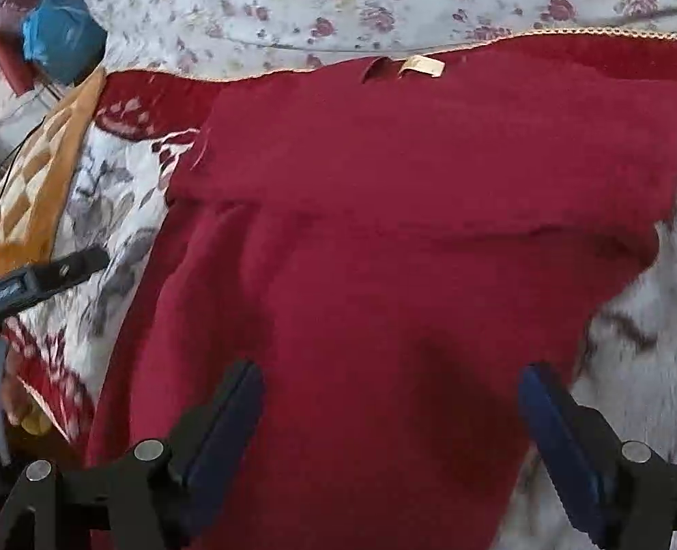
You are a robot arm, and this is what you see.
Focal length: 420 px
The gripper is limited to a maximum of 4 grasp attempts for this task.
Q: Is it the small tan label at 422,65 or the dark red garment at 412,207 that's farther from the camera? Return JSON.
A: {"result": "small tan label"}
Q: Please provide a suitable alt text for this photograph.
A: A dark red garment lies partly folded on patterned fabric, with two gripper fingers in the foreground.
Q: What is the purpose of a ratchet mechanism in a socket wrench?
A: It allows the handle to turn the fastener in one direction while swinging back freely in the other.
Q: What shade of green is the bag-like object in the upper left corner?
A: It is blue, not green.
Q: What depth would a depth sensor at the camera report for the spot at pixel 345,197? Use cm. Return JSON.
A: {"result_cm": 24.5}
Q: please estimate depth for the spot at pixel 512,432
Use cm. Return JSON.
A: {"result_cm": 15.0}
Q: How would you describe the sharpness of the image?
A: Slightly soft and blurry
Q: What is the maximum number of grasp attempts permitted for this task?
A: A maximum of 4 grasp attempts is permitted.
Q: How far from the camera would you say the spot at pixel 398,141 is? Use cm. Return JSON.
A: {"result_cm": 24.6}
